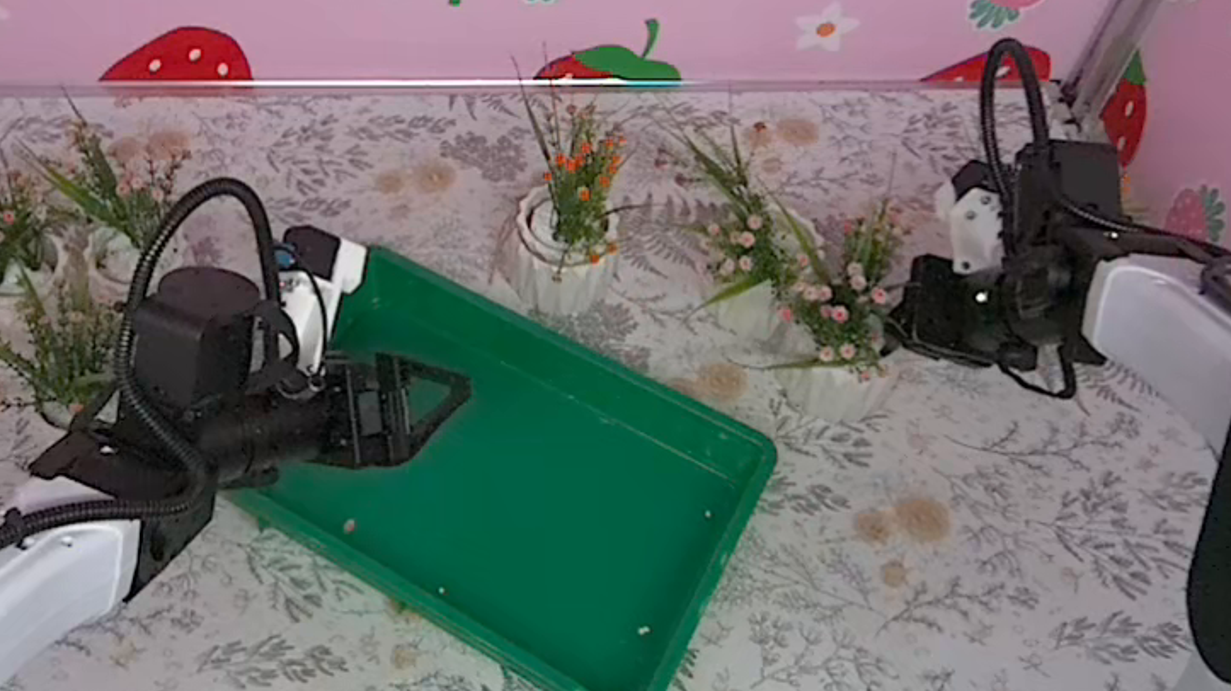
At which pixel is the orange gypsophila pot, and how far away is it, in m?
(566, 232), 1.043 m
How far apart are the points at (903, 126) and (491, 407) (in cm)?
51.8
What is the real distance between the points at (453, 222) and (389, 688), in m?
0.422
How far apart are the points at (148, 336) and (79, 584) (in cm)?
13.4
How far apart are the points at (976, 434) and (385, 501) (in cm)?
48.1
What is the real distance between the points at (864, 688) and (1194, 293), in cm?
38.2
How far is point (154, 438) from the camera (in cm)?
65.2
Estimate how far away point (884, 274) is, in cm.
96.7
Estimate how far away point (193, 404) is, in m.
0.670
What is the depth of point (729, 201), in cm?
103.6
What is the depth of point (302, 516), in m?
0.889
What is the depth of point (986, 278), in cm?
84.9
